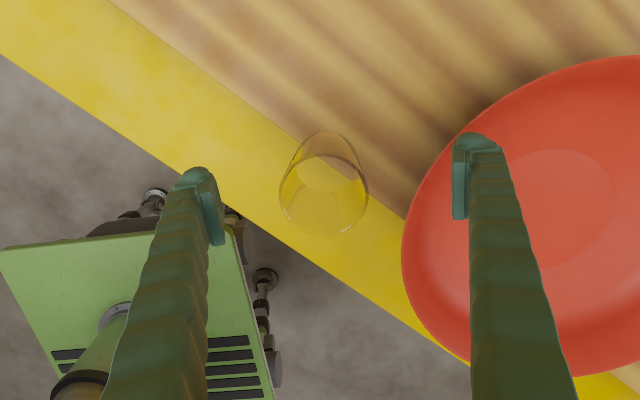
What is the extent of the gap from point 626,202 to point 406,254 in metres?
0.198

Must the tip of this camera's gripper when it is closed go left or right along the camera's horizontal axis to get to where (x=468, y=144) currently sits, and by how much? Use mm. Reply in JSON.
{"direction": "right", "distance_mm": 73}

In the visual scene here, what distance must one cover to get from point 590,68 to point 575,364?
0.814ft

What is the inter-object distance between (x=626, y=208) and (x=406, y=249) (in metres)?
0.199

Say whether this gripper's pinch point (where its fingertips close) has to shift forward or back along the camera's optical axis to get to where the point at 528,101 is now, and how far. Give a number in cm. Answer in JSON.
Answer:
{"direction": "forward", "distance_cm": 3.8}

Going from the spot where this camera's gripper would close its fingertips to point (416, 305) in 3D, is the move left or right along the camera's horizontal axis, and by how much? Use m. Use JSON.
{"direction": "right", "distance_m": 0.069}

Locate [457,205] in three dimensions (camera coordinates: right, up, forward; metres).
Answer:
(0.071, -0.003, 0.193)

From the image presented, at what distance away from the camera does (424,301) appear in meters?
0.311

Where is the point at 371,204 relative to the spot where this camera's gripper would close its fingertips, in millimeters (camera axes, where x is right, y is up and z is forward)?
(47, -17, 166)

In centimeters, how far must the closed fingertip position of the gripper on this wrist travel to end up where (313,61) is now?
11.1

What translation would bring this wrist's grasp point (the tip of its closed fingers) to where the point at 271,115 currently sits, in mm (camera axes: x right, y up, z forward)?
(-48, 57, 73)

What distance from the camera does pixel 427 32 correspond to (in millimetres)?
278

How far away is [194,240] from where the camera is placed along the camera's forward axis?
0.509 feet

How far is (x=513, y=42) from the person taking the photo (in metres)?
0.278

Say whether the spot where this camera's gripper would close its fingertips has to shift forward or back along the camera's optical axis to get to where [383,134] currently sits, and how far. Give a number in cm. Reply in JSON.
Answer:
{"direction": "forward", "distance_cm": 7.6}

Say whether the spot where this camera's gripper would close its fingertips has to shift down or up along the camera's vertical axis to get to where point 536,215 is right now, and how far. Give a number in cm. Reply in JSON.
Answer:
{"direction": "down", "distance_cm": 2.6}

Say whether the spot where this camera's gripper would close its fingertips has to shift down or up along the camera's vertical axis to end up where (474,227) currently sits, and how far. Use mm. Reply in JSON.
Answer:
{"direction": "down", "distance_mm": 22}

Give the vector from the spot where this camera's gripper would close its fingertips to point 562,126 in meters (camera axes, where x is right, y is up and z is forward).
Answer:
(0.179, 0.045, 0.055)

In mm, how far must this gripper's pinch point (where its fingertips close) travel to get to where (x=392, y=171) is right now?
104

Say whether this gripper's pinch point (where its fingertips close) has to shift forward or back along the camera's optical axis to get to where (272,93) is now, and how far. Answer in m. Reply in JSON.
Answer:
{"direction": "forward", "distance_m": 0.066}
